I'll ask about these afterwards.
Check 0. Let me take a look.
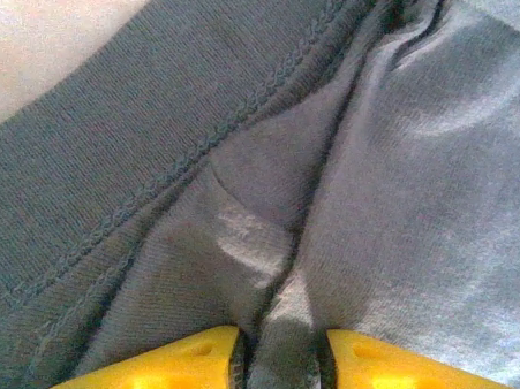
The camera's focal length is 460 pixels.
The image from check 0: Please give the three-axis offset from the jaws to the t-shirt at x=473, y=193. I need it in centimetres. 3.9 centimetres right; 2.9 centimetres up; 1.5 centimetres forward
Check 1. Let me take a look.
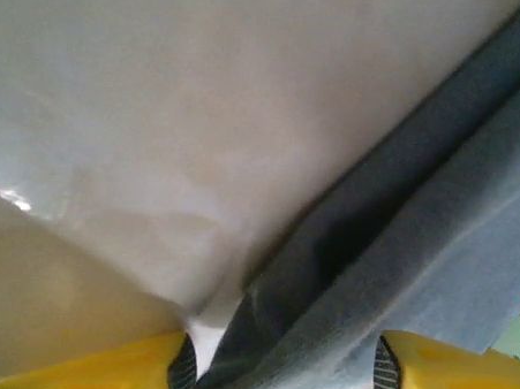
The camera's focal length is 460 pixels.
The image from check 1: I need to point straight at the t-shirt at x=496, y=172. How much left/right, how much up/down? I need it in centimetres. 3.8 centimetres right; 3.8 centimetres up
